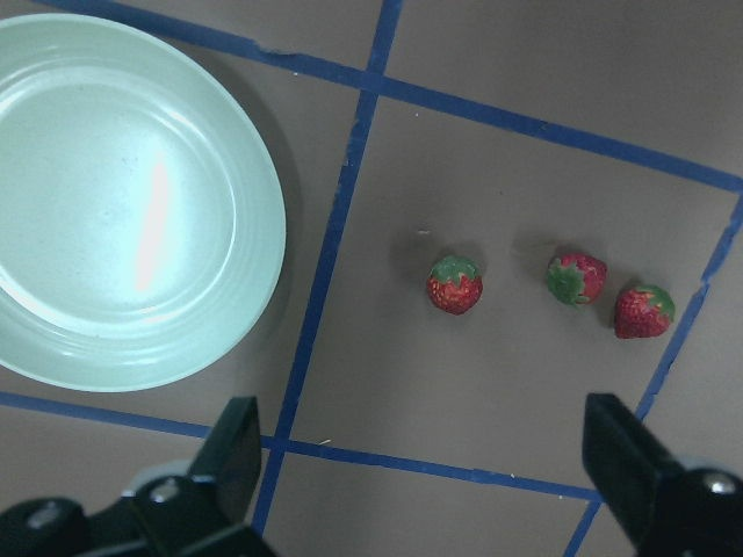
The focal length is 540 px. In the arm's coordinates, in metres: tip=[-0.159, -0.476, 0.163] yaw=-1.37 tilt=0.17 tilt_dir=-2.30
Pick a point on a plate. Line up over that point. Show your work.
Plate: at (143, 223)
Spot straight below the gripper: (376, 246)
Offset right in the image ~ -0.128 m
Offset up in the image ~ 0.021 m
Image right, in the arm's axes = (cos(yaw), sin(yaw)) = (cos(-1.37), sin(-1.37)) = (0.199, -0.980)
Image up, in the arm's axes = (-sin(yaw), cos(yaw)) = (0.980, 0.199)
Move = offset right * image right + offset up * image up = -0.128 * (0.199, -0.980) + 0.021 * (0.980, 0.199) = (-0.005, 0.130) m
Target = tip + move = (-0.159, -0.476) + (-0.005, 0.130) = (-0.164, -0.346) m
Length of the move = sqrt((-0.005)**2 + 0.130**2) = 0.130 m
Lined up before moving (within 0.02 m)? 0.130 >= 0.02, so no
